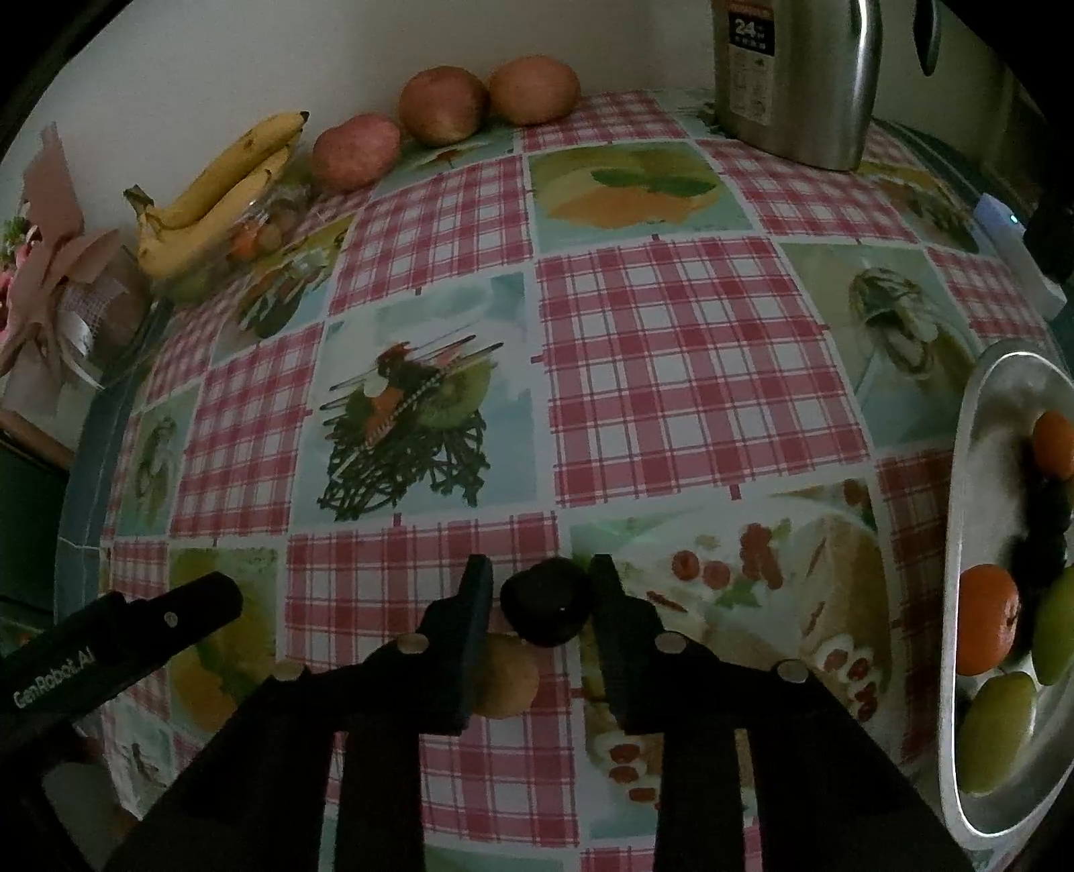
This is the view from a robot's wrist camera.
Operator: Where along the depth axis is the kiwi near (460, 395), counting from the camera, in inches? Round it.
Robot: The camera is 7 in from the kiwi near (460, 395).
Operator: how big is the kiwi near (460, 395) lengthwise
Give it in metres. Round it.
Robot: I make the kiwi near (460, 395) about 0.04 m.
